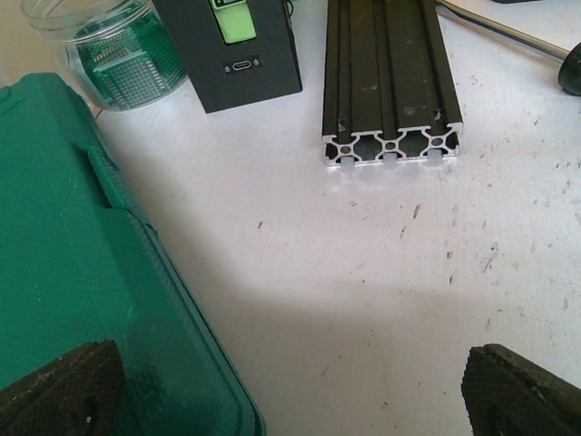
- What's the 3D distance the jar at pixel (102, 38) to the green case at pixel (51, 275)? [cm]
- I'd say 15.3 centimetres.
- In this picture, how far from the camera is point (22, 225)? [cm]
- It's 14.9 centimetres away.
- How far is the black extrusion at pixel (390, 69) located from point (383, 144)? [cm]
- Looks like 4.3 centimetres.
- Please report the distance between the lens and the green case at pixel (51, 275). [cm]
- 13.2 centimetres, roughly.
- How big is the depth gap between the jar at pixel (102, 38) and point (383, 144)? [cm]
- The jar at pixel (102, 38) is farther by 4.8 centimetres.
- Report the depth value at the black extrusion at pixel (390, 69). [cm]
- That's 19.3 centimetres.
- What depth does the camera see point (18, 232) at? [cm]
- About 14.8 centimetres.
